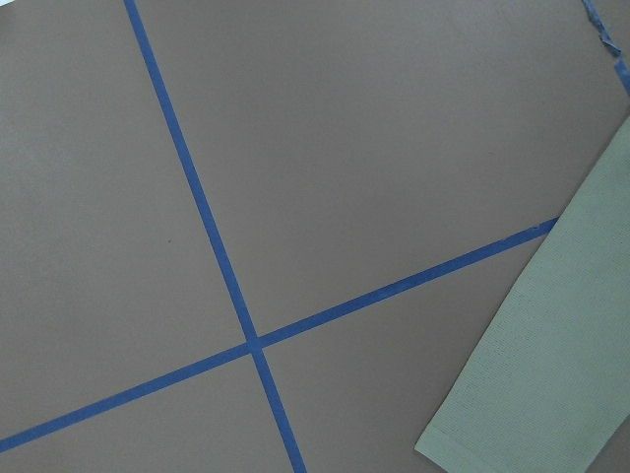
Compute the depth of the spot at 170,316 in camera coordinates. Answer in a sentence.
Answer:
It's 40.1 cm away.
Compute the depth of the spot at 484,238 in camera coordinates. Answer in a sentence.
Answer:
It's 40.0 cm away.
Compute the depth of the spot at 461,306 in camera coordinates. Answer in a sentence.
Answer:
It's 39.3 cm away.
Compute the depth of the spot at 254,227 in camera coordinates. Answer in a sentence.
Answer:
It's 40.9 cm away.
